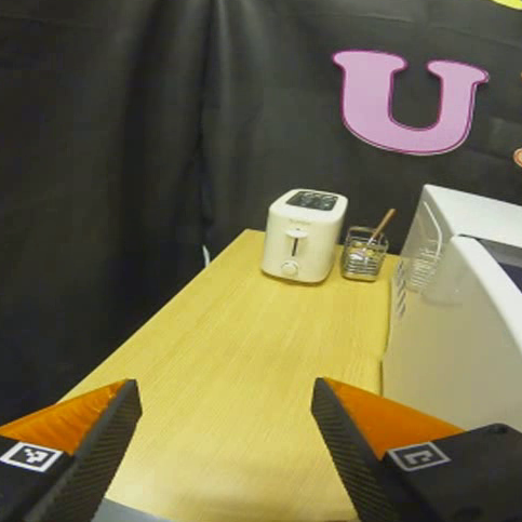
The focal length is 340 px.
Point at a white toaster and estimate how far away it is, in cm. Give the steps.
Location: (308, 210)
Endpoints: (266, 227), (338, 241)
Span in pixels = √((338 − 266)² + (241 − 227)²) = 73 px
Physical span ≈ 12.4 cm
Distance from the camera = focal length × physical span ÷ span in pixels = 340 × 12.4 ÷ 73 = 57.8 cm
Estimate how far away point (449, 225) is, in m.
0.318
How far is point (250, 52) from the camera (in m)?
0.634
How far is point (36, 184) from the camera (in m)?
0.436
